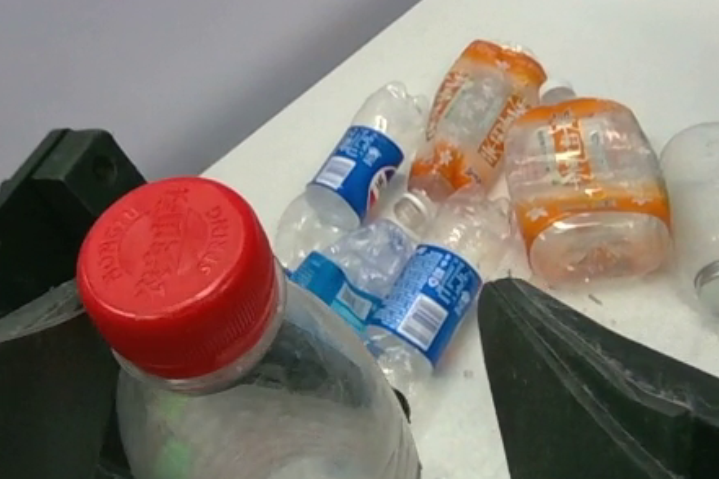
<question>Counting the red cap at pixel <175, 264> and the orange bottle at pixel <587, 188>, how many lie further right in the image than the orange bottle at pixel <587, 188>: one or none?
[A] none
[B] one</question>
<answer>[A] none</answer>
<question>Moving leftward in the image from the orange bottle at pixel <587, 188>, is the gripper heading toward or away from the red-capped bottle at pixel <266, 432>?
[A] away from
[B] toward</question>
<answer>[B] toward</answer>
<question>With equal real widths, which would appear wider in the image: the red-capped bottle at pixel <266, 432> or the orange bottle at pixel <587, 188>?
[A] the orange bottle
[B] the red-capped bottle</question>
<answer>[B] the red-capped bottle</answer>
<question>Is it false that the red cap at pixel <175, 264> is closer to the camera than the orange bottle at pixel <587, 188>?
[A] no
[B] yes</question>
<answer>[A] no</answer>
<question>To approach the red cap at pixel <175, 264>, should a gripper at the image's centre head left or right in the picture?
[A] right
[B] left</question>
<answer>[B] left</answer>
